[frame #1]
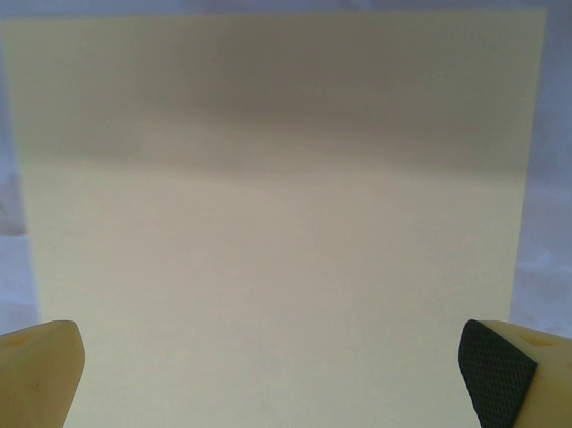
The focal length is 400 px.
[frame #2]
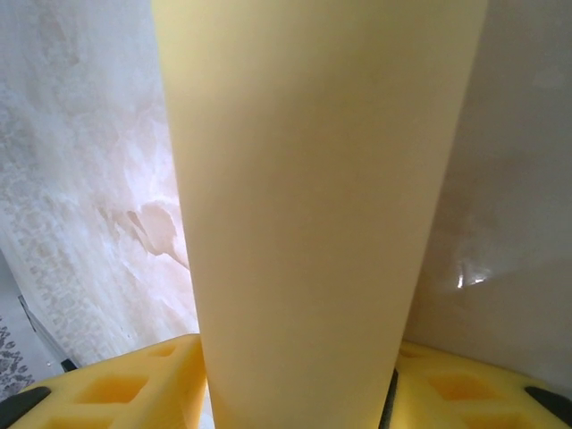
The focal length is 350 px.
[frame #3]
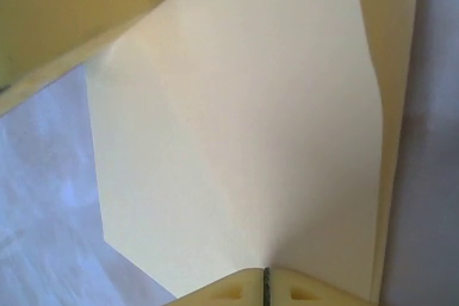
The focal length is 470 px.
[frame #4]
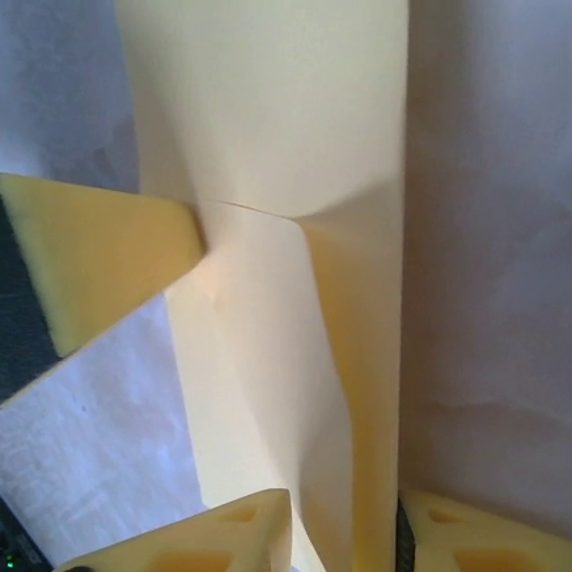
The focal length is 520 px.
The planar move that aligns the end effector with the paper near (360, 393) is zero centimetres right and two centimetres up.
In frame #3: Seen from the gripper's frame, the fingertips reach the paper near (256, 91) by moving zero centimetres left, four centimetres up and one centimetre forward.
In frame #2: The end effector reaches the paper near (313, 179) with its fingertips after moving zero centimetres right, five centimetres up and two centimetres back.
